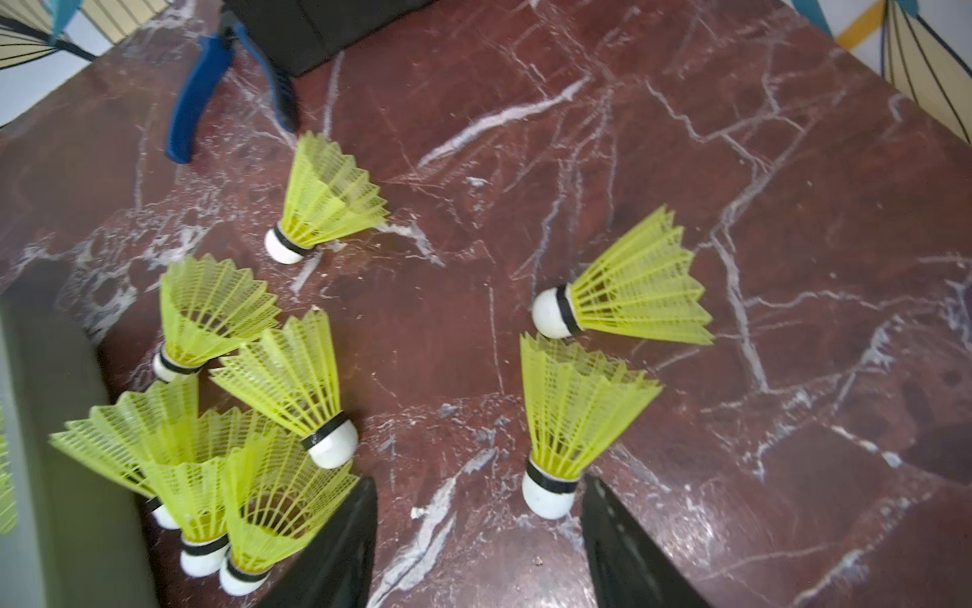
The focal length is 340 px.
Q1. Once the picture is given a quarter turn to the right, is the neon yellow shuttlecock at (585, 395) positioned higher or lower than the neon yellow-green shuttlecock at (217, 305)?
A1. lower

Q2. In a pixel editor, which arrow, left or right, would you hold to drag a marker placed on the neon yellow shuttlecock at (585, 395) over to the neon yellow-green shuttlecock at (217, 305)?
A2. left

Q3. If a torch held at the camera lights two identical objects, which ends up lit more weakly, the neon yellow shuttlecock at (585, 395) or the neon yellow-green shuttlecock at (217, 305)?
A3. the neon yellow-green shuttlecock

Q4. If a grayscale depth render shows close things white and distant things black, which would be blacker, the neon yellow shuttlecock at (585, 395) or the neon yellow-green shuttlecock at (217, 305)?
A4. the neon yellow-green shuttlecock

